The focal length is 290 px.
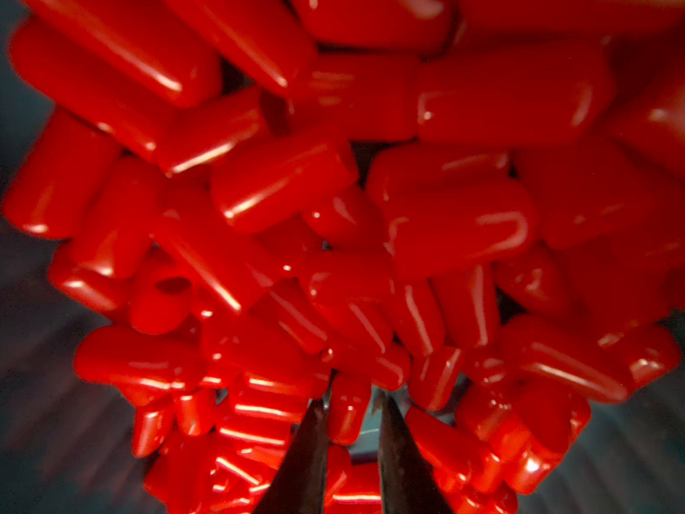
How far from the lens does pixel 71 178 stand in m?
0.06

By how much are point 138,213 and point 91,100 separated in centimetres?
2.2

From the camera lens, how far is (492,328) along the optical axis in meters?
0.07

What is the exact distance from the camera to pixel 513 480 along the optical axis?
10.2 cm

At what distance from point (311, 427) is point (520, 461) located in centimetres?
7.0

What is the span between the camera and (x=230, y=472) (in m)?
0.11

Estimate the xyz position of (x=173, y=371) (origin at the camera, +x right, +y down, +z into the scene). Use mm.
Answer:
(-39, 25, 70)

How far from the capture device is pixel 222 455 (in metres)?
0.10

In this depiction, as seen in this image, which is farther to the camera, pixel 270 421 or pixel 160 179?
pixel 270 421

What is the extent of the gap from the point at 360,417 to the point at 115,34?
10.1 centimetres

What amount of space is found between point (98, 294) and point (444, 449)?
0.355ft

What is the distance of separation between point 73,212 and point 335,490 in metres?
0.11

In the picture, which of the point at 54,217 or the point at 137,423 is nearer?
the point at 54,217

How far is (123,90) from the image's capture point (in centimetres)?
5.8

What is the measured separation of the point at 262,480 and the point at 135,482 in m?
0.04

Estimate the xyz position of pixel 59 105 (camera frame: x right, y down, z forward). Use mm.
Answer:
(-60, -30, 62)

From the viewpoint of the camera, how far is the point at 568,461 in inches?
3.79

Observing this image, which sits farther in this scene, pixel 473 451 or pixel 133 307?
pixel 473 451

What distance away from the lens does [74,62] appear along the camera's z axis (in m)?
0.06

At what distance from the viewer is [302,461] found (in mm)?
75

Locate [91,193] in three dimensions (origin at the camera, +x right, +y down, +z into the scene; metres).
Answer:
(-0.053, -0.013, 0.063)
